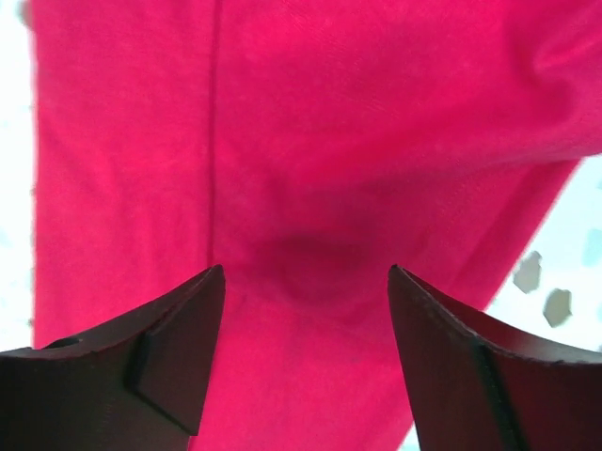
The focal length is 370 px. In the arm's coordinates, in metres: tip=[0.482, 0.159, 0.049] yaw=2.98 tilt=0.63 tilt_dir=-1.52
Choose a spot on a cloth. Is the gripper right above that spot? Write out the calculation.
Cloth: at (304, 145)
Going straight down, the gripper lands at: (314, 254)
Error right in the picture ≈ -0.004 m
Error up in the picture ≈ 0.050 m
Picture right, in the arm's axes = (cos(yaw), sin(yaw)) = (cos(2.98), sin(2.98)) = (-0.987, 0.161)
Picture up, in the arm's axes = (-sin(yaw), cos(yaw)) = (-0.161, -0.987)
Move = error right * picture right + error up * picture up = -0.004 * (-0.987, 0.161) + 0.050 * (-0.161, -0.987) = (-0.004, -0.050) m
New position = tip + move = (0.482, 0.159) + (-0.004, -0.050) = (0.478, 0.109) m
Length of the move = sqrt((-0.004)^2 + (-0.050)^2) = 0.050 m
Lined up (within 0.02 m)? 0.050 >= 0.02, so no
